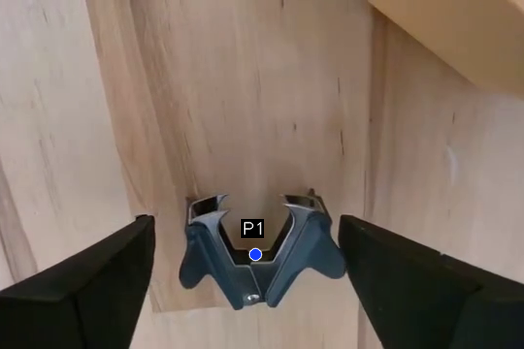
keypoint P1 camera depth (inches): 5
